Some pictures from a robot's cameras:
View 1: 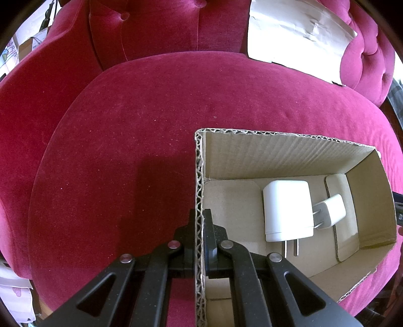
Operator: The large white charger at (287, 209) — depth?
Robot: 10.6 centimetres.
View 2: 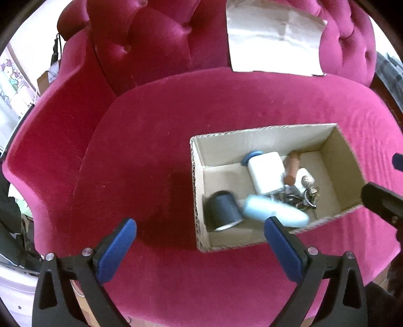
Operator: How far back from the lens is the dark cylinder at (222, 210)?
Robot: 16.1 centimetres.
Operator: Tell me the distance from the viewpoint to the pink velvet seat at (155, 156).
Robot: 25.1 centimetres.
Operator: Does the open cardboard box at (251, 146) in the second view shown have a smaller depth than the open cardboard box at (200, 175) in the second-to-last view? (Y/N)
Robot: N.
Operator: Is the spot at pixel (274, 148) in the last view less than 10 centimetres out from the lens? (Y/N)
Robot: N.
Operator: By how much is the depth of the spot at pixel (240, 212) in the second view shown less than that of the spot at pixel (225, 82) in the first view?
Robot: 4.0 centimetres.
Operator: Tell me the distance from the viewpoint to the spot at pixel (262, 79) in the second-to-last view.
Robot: 21.4 centimetres.
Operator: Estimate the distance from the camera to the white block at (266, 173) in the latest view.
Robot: 17.6 centimetres.
